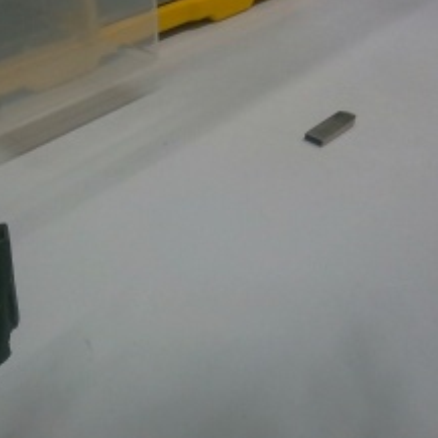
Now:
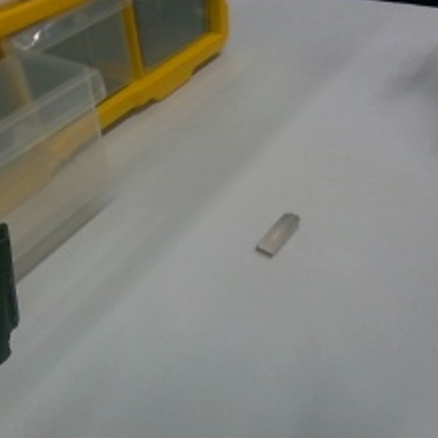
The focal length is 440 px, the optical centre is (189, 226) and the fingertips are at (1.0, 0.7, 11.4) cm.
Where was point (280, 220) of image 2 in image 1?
[334, 116]
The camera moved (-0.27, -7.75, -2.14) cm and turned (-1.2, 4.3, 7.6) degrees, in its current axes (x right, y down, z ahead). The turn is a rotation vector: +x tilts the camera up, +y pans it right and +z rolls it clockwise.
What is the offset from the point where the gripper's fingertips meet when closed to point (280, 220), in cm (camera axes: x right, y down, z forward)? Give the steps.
In image 1: (334, 116)
Lens distortion: small
Corrected for the turn = (334, 116) rotated by (1.2, -4.3, -7.6) degrees = (283, 93)
Parallax in y = 93 - 220 = -127 px
Pixels from centre = 93 - 226 = -133 px
Depth = (focal length × move down - pixels from centre × move ahead) / parallax = (440 × (-7.75) - (-133) × (-2.14)) / (-127) = (-3410 - 284.62) / (-127) = -3694.62 / (-127) = 29.1 cm
Right of the camera = (x - centre x) × depth / focal length = (280 - 189) × 29.1 / 440 = 6.0 cm
Down from the camera = (y - centre y) × depth / focal length = (220 - 226) × 29.1 / 440 = -0.4 cm
From the fingertips = (right, down, depth) - fingertips = (6.0, -0.4, 29.1) - (1.0, 0.7, 11.4) = (5.0, -1.1, 17.7) cm
Between the fingers? no
